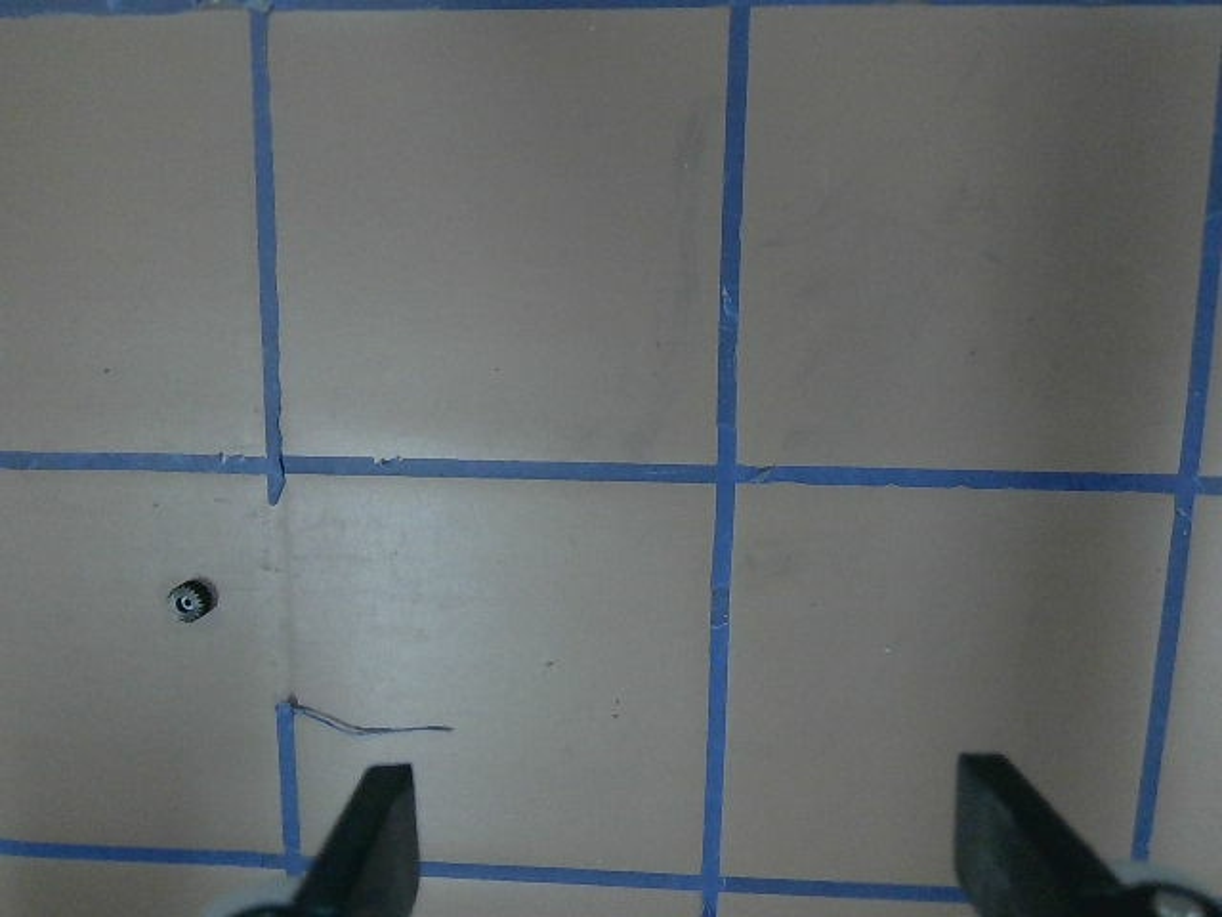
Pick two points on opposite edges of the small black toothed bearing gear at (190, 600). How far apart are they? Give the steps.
Actual span: about 2.7 cm
Endpoints: (171, 610), (215, 588)
Span in the image = sqrt((215 - 171)^2 + (610 - 588)^2) = 49 px
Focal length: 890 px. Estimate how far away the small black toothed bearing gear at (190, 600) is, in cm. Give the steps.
Distance = focal length * actual span / span in the image = 890 * 2.7 / 49 = 49.0 cm
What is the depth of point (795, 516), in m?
0.476
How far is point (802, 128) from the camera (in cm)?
44.4
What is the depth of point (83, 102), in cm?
46.2
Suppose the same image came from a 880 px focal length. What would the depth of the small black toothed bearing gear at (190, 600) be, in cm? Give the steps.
Distance = focal length * actual span / span in the image = 880 * 2.7 / 49 = 48.5 cm
